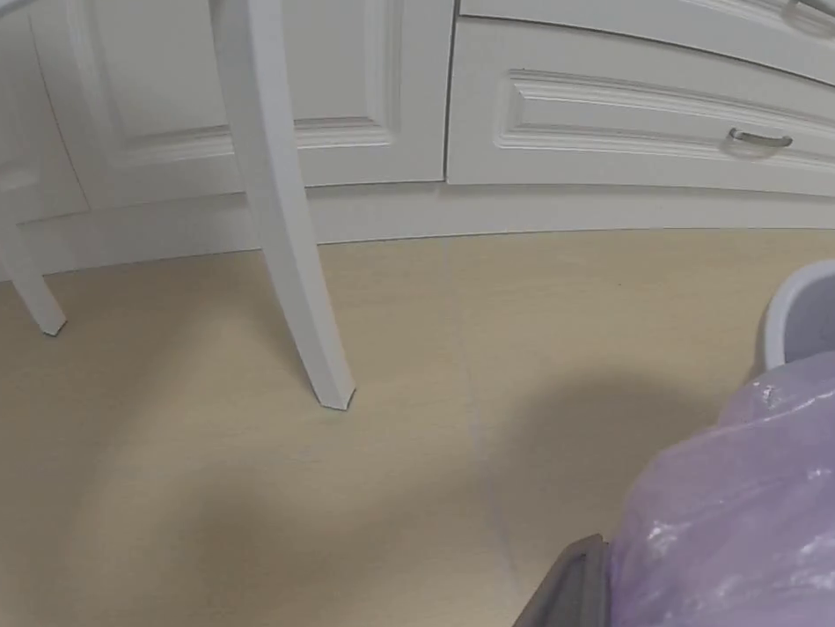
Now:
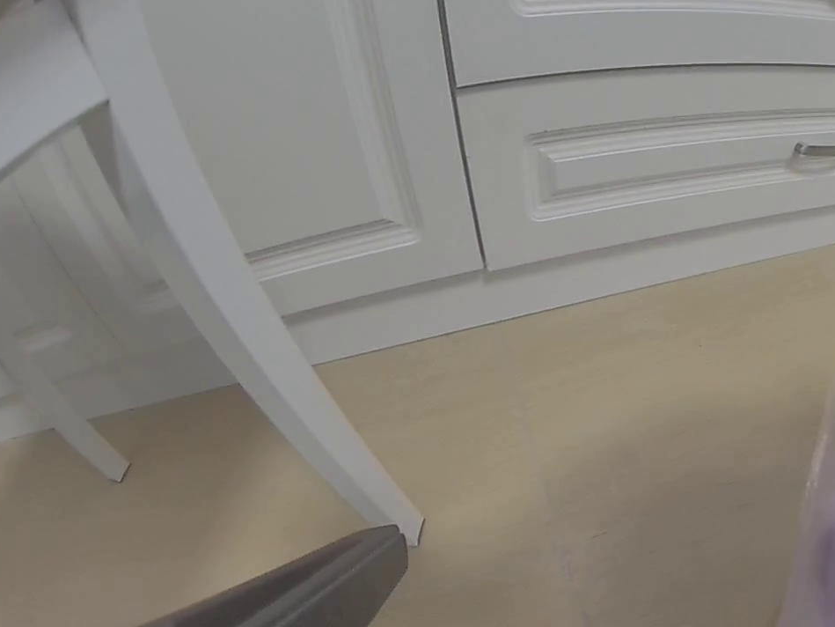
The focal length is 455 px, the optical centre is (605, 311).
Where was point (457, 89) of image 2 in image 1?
[459, 16]
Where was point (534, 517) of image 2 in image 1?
[456, 398]
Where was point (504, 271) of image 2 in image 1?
[460, 188]
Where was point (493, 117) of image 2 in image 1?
[482, 47]
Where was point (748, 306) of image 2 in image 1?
[667, 262]
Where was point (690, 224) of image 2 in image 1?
[628, 180]
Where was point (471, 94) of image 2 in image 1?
[469, 23]
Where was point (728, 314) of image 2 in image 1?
[648, 265]
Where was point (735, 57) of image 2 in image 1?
[693, 43]
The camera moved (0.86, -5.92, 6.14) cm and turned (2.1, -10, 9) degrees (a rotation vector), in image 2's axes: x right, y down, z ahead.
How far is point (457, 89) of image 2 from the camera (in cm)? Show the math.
Match in image 1: (459, 16)
Lens distortion: too large to triangulate
Estimated depth ≈ 31.7 cm
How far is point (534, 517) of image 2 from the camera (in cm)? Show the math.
Match in image 1: (456, 398)
Lens distortion: too large to triangulate
Estimated depth ≈ 34.9 cm
